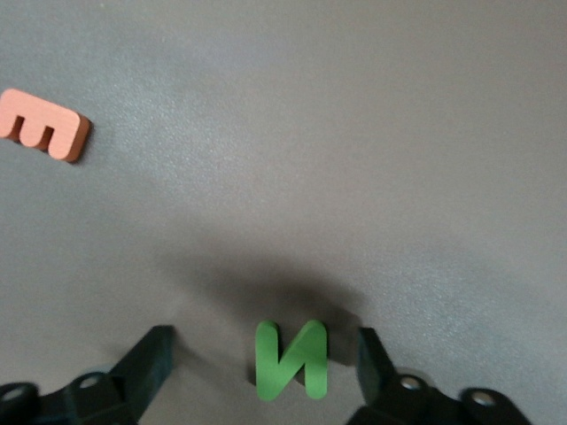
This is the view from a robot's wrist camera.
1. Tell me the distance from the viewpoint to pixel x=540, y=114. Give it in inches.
6.0 in
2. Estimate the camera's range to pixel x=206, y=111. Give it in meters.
0.144 m
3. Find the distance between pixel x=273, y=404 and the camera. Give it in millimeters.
151 mm
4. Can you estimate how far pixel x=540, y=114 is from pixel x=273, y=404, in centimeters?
17.6 cm
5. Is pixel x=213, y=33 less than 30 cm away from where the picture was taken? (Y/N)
Y
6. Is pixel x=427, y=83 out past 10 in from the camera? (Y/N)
N
